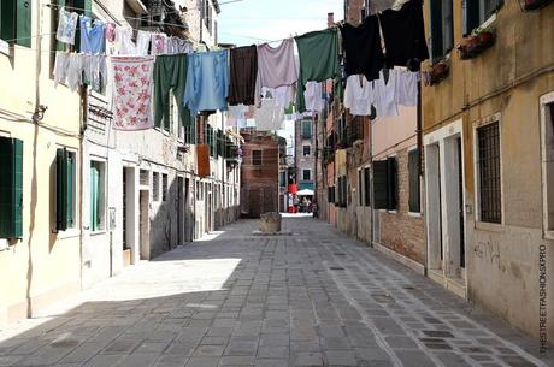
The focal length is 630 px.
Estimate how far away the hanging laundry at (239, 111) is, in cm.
1145.3
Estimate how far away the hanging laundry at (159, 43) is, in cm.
1045.3
